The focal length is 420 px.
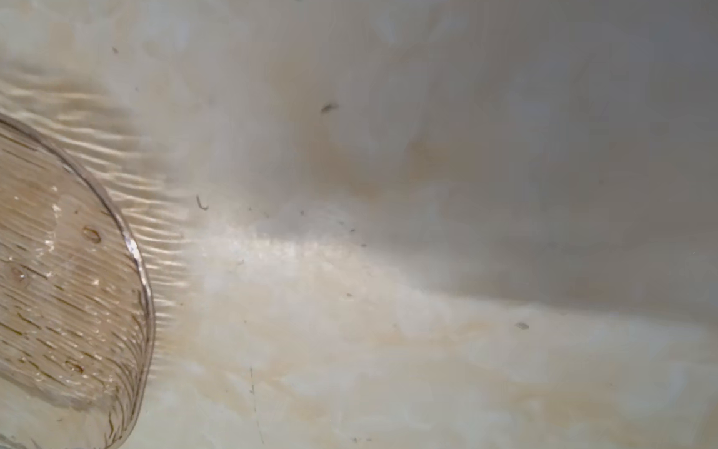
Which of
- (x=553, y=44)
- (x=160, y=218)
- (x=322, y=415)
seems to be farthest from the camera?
(x=322, y=415)

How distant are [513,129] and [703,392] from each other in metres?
0.089

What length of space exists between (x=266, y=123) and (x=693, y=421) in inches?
5.71

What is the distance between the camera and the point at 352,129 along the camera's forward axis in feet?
0.384

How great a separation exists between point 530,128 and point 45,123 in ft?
0.471

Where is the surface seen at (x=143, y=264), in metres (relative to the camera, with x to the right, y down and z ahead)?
(-0.077, 0.014, 0.138)

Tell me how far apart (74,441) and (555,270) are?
0.698 feet

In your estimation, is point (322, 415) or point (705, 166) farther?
point (322, 415)

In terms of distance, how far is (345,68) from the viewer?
0.111m

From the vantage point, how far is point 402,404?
15.4cm

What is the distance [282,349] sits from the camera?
14.8 centimetres

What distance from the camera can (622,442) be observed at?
5.99 inches

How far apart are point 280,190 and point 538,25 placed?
0.074 metres

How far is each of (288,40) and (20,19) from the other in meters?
0.084

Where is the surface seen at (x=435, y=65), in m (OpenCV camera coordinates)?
(0.018, -0.037, 0.110)

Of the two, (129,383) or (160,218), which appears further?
(129,383)

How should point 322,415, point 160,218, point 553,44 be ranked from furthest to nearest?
point 322,415 → point 160,218 → point 553,44

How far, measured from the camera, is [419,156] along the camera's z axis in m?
0.119

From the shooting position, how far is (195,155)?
121 mm

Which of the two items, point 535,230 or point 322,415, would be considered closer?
point 535,230

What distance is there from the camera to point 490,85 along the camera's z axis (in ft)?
0.367

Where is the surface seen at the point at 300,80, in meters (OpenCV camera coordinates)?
(-0.016, -0.036, 0.112)

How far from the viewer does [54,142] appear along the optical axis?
0.121 m
